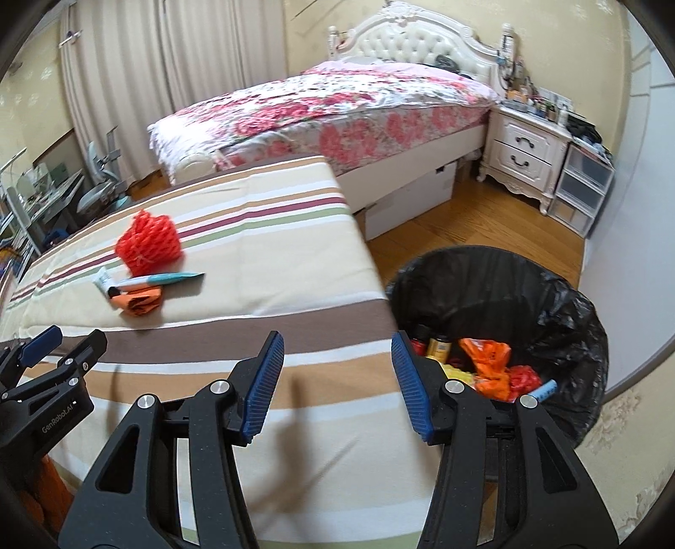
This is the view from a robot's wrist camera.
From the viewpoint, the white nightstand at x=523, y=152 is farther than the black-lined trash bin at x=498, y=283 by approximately 85.9 centimeters.
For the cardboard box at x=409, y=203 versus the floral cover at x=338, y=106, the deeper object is the cardboard box.
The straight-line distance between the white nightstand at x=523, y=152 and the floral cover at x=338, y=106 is 123.6 centimeters.
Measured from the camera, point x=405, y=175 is 99.6 centimeters away.
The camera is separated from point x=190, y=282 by 18.8 centimeters.
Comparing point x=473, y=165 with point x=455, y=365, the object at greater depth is point x=473, y=165.
